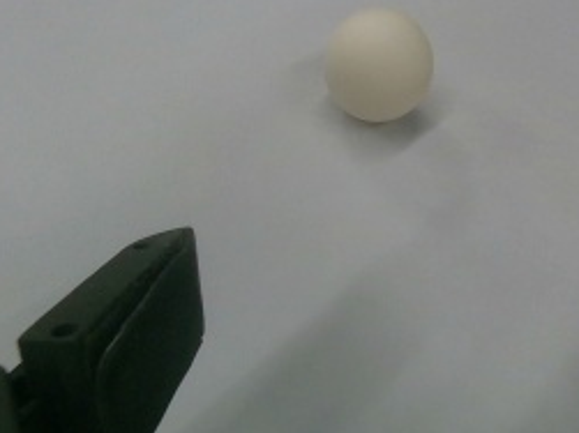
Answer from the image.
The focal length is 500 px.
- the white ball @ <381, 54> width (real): 3.7cm
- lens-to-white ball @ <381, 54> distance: 16.5cm
